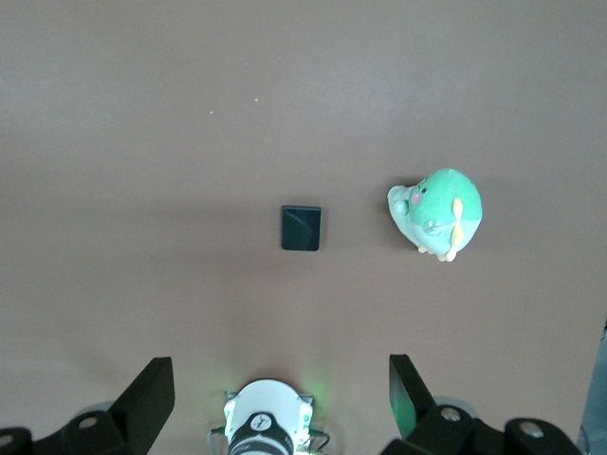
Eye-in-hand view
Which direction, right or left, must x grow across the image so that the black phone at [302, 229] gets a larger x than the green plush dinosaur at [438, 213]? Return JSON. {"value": "left"}
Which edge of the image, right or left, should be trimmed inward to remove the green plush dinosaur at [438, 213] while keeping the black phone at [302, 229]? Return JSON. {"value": "right"}
